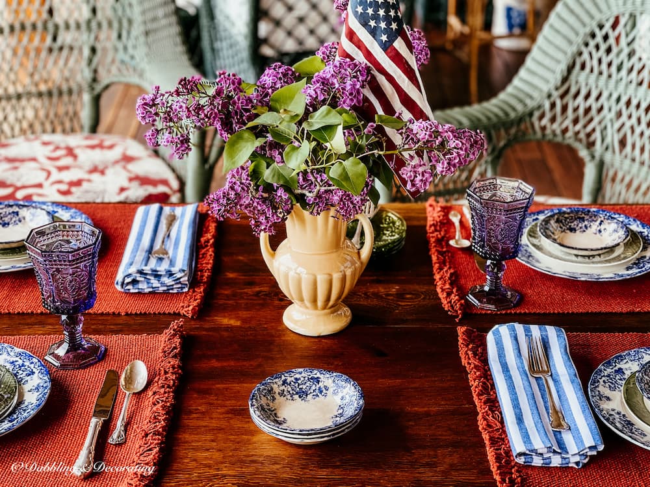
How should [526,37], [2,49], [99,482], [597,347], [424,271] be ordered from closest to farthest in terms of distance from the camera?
[99,482] < [597,347] < [424,271] < [2,49] < [526,37]

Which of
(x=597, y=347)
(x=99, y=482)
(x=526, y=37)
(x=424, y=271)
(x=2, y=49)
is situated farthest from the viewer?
(x=526, y=37)

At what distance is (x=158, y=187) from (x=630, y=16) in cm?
124

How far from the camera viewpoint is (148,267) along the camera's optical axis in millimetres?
1200

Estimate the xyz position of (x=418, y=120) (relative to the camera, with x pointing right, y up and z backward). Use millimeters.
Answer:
(120, 157, -965)

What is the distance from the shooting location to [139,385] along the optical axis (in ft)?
3.16

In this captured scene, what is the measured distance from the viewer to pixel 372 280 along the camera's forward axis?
123cm

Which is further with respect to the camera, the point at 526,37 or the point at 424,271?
the point at 526,37

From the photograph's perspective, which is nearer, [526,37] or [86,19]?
[86,19]

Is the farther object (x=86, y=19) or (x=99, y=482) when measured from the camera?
(x=86, y=19)

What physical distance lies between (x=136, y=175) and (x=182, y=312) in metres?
0.92

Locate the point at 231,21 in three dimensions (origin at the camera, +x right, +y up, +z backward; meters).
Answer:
(-0.33, 0.79, -2.70)

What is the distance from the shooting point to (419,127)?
87cm

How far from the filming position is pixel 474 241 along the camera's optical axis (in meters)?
1.14

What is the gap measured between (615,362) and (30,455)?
72 centimetres

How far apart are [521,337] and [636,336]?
18cm

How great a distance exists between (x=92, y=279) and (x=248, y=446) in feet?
1.05

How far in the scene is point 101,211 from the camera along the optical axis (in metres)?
1.43

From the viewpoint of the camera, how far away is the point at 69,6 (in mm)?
2217

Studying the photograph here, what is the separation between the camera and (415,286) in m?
1.21

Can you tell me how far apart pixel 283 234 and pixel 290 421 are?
0.42m

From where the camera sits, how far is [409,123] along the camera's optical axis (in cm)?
91

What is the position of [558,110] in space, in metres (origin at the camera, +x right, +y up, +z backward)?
(0.61, 0.35, -1.98)
